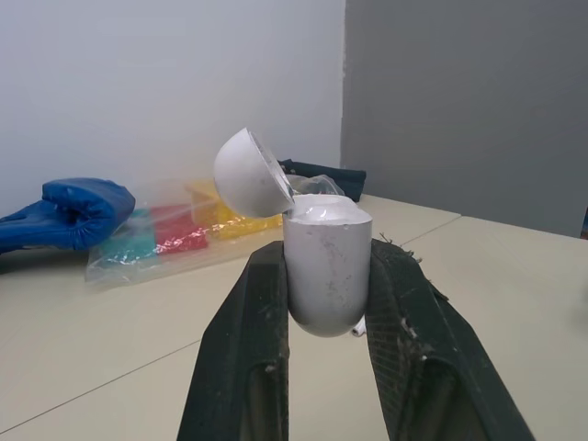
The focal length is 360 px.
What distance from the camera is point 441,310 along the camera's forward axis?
66 mm

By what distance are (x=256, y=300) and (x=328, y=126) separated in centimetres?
92.8

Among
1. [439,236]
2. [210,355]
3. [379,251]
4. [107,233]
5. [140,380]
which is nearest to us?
[210,355]

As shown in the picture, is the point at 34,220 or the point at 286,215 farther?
the point at 34,220

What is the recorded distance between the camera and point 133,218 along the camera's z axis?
56.8 cm

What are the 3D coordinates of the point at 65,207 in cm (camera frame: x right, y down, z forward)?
(-29.3, -2.0, 45.4)

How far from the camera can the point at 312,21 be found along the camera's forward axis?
0.836 meters

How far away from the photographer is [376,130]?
0.917m

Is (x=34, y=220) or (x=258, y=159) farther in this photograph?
(x=34, y=220)

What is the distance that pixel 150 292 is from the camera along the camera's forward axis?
42.2cm

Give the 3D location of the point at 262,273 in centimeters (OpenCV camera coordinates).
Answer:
(-0.7, 1.1, 7.6)

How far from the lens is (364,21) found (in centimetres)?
85.6

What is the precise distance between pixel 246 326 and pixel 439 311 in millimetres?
35

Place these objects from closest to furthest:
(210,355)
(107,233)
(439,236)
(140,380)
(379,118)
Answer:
(210,355)
(140,380)
(107,233)
(439,236)
(379,118)

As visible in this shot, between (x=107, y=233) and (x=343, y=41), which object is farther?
(x=343, y=41)

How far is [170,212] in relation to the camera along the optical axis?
53.9 cm

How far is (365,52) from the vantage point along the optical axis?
877 mm

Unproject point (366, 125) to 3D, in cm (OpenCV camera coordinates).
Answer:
(18.0, -25.1, 93.1)

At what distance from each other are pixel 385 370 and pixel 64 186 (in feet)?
1.599

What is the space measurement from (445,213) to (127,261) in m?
0.605

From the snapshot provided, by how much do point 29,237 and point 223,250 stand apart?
23.7cm

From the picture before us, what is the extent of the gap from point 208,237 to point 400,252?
1.508ft

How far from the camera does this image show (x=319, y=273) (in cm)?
7.8
